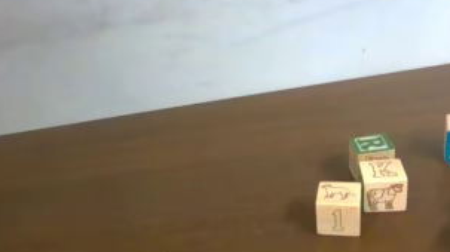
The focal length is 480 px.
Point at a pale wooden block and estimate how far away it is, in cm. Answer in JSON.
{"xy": [339, 194], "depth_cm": 35.0}
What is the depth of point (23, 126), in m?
0.667
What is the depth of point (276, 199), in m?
0.412
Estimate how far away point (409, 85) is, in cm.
54.2
